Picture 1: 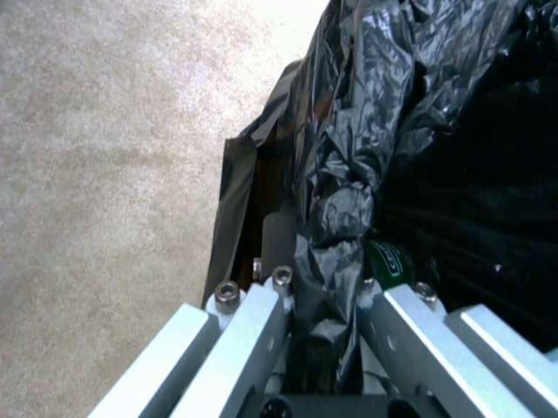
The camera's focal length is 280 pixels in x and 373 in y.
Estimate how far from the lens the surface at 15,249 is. Approx. 379 mm
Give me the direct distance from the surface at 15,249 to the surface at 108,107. Approx. 228 mm
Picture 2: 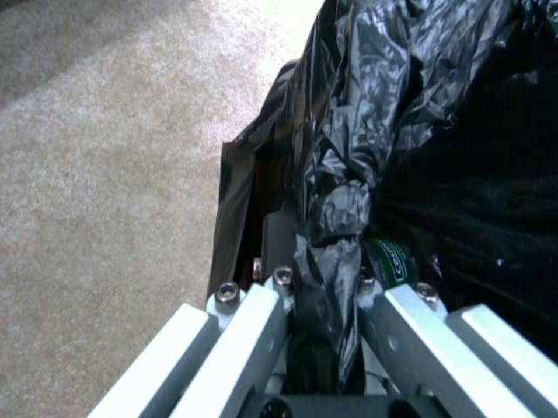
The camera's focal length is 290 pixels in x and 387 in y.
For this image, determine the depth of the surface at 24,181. Approx. 359 mm
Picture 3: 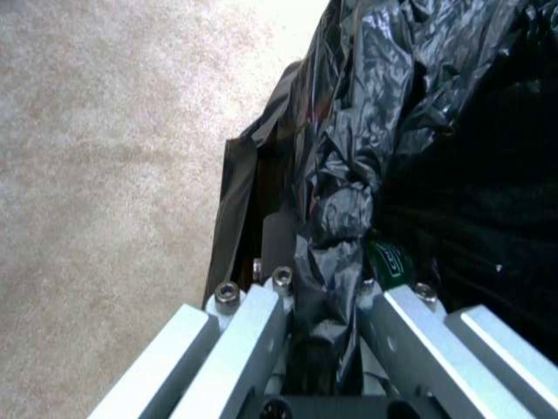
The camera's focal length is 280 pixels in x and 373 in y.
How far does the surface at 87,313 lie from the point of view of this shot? Approx. 397 mm
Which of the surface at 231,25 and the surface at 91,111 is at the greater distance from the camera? The surface at 231,25
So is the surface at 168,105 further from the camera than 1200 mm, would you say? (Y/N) N
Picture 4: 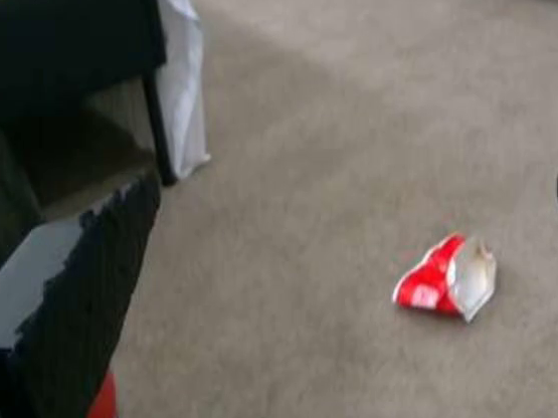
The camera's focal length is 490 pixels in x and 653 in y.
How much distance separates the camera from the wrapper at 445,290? Approx. 657 mm
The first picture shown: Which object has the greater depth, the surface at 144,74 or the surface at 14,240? The surface at 144,74
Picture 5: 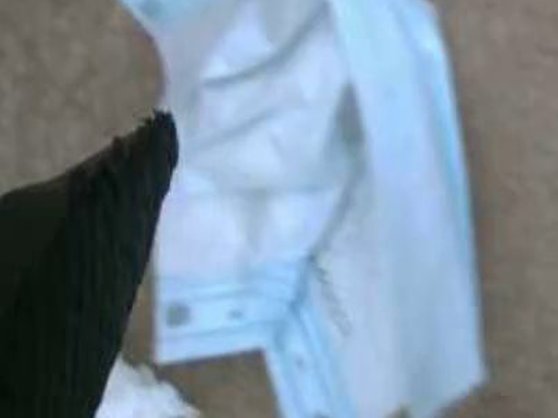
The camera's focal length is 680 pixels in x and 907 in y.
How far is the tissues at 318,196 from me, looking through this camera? Approx. 193 mm
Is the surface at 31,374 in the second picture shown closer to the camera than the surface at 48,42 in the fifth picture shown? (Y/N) N
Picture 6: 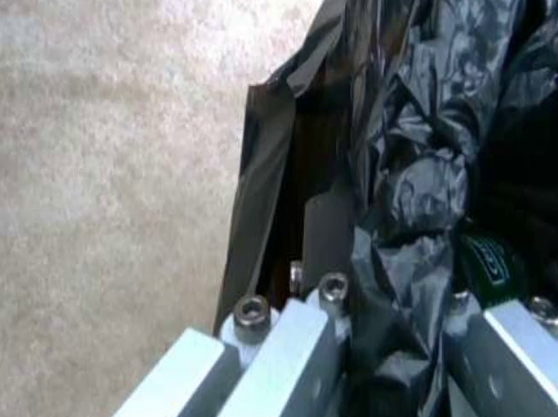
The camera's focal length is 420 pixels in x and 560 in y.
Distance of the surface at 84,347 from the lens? Approx. 429 mm
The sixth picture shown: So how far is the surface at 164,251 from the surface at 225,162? Approx. 116 mm
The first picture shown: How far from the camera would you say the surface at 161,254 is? Approx. 462 mm
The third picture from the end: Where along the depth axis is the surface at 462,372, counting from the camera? Approx. 611 mm
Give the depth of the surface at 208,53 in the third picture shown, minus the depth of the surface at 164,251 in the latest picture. 196 mm
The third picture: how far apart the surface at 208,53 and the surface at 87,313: Approx. 492 mm
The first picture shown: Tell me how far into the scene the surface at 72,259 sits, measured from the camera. Approx. 405 mm
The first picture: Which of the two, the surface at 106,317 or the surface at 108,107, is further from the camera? The surface at 108,107
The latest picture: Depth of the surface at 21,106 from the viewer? Approx. 479 mm
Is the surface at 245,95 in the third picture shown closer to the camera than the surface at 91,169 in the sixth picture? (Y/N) N
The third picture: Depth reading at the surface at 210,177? Approx. 560 mm
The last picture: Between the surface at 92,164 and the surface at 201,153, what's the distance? Approx. 121 mm
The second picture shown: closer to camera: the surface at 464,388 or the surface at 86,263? The surface at 464,388
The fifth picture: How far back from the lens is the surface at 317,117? Approx. 185 mm
